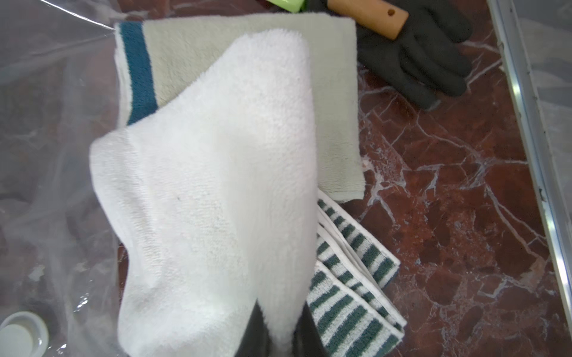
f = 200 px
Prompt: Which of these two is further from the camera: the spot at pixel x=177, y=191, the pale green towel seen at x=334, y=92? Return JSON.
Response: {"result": "pale green towel seen at x=334, y=92"}

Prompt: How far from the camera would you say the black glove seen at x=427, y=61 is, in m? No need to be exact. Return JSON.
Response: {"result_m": 0.20}

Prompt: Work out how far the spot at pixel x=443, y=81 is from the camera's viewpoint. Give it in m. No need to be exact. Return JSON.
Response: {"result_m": 0.20}

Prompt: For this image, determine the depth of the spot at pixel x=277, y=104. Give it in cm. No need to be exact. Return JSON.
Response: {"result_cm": 8}

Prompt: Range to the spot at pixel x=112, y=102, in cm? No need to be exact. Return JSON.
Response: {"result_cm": 24}

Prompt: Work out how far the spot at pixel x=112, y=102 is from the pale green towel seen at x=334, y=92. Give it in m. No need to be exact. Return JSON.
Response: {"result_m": 0.26}

